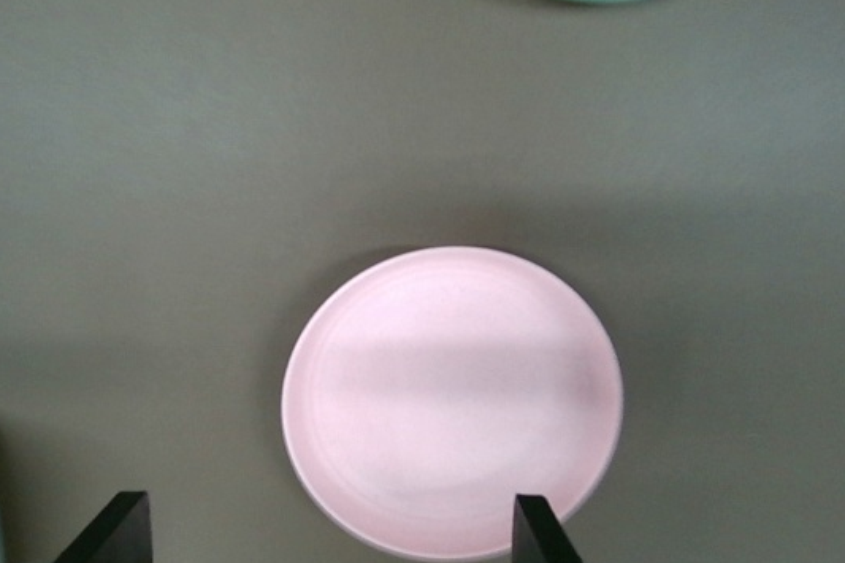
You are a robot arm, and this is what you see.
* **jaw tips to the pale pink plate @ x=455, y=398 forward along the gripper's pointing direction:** 21.7 cm.
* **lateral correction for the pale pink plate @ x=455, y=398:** Right.
